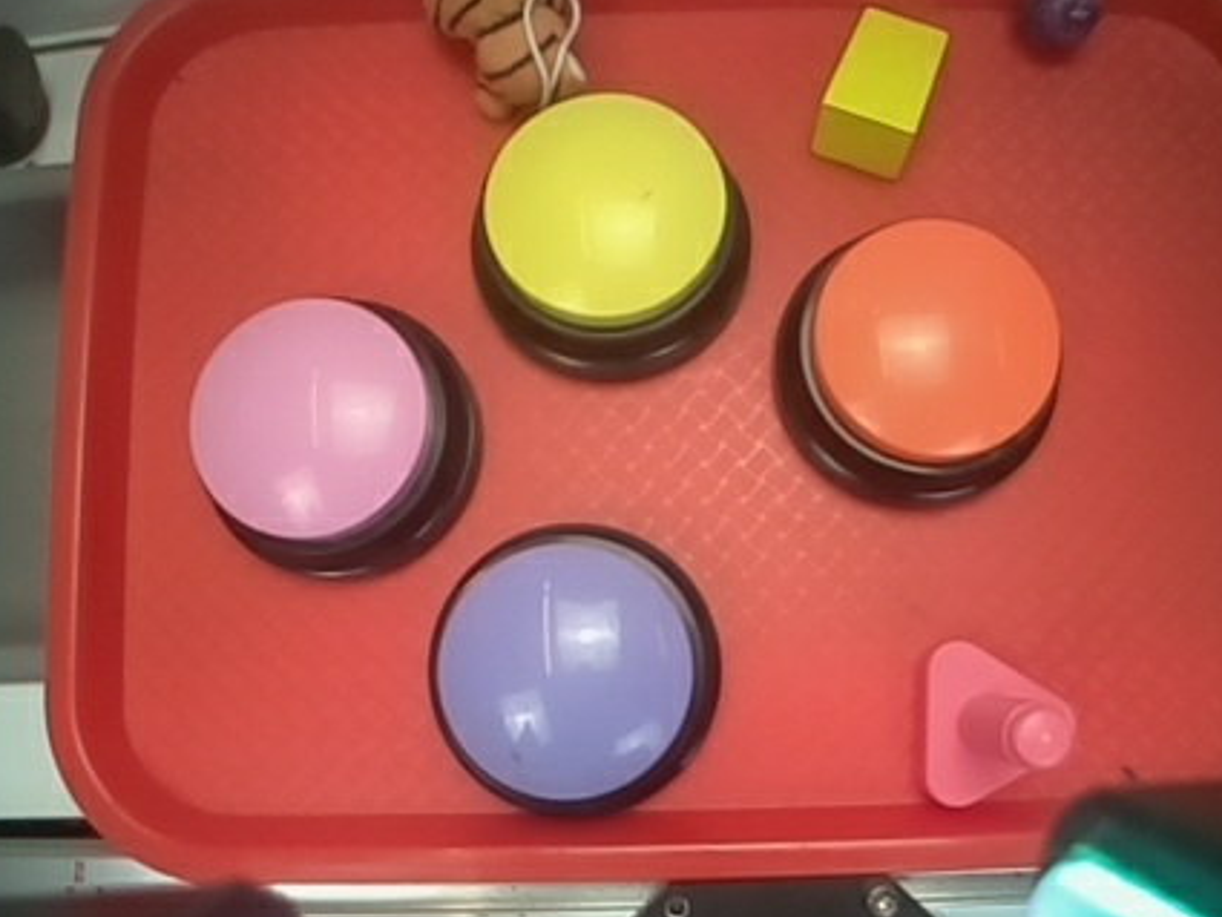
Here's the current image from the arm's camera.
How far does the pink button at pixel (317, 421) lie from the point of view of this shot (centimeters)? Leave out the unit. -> 26.8
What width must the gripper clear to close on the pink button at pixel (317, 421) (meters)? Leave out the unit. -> 0.069
